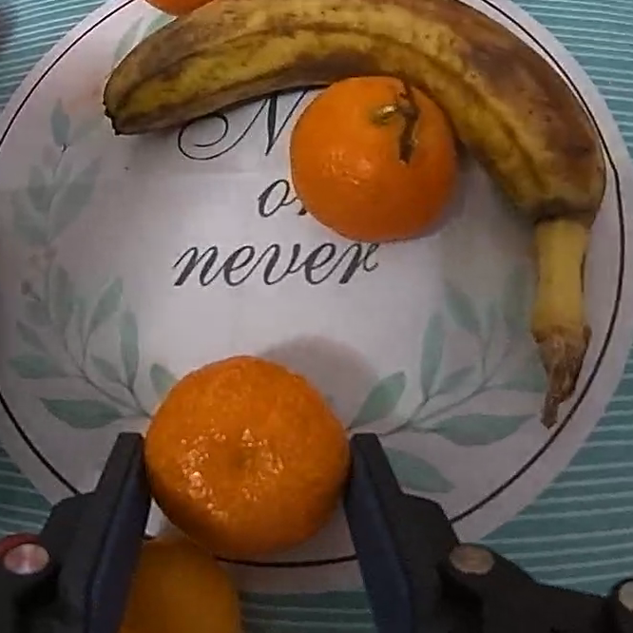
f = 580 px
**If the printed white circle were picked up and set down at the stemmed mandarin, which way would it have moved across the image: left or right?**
right

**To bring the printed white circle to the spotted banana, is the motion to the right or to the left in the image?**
right

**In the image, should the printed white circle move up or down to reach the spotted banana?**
up

